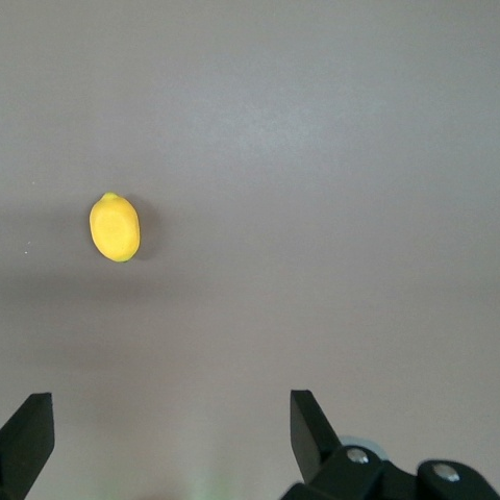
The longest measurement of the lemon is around 9.1 cm.
